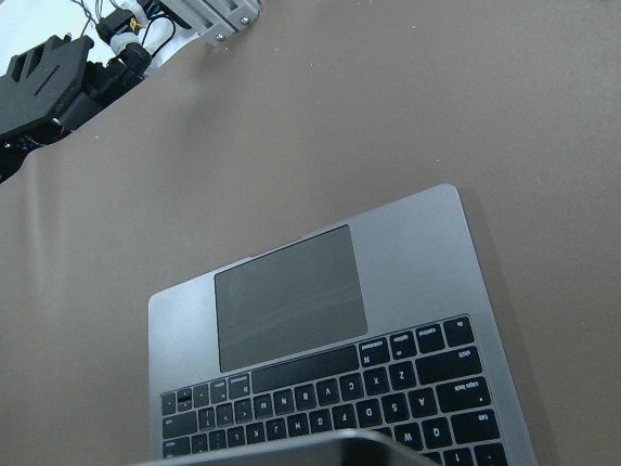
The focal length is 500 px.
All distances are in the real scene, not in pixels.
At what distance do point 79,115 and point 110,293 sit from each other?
272 mm

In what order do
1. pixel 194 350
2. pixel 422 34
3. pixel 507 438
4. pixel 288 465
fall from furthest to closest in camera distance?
pixel 194 350 > pixel 422 34 > pixel 507 438 > pixel 288 465

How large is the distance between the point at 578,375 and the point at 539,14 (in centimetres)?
24.8

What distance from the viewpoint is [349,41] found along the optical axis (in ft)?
1.447

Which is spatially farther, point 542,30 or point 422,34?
point 422,34

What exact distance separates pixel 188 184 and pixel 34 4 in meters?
0.840

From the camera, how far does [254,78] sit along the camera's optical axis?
0.495 m

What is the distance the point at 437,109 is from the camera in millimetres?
376

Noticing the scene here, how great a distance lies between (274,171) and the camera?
17.63 inches

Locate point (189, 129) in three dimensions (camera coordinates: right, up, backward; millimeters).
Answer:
(-127, 109, -529)

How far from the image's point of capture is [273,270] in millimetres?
409

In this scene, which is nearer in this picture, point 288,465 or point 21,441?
point 288,465

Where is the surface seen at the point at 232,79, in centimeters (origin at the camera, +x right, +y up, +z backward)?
(-8.0, 15.7, -51.2)

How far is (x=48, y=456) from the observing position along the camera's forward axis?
0.511 m

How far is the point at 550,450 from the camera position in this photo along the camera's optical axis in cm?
27.9

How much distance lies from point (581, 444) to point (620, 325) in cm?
6.9

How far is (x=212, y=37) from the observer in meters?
0.523

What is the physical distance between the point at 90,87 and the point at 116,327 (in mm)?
346

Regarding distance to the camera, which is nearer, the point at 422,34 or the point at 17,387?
the point at 422,34

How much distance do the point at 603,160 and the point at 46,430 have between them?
0.561m

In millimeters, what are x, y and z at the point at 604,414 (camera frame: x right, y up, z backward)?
(160, -99, -270)

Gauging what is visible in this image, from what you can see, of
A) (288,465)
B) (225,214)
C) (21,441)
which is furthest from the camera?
(21,441)

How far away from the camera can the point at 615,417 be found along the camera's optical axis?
267mm
